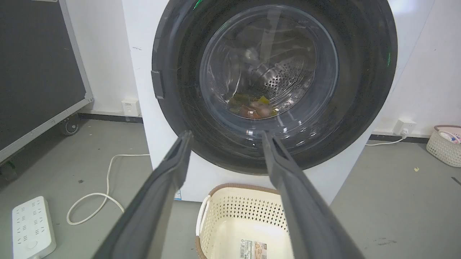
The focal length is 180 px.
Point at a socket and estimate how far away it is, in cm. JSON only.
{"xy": [405, 123], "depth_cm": 99.8}
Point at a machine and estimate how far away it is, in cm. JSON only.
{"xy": [252, 67], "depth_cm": 42.3}
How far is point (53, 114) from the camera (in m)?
0.815
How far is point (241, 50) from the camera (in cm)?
40.1
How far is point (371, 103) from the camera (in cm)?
36.3
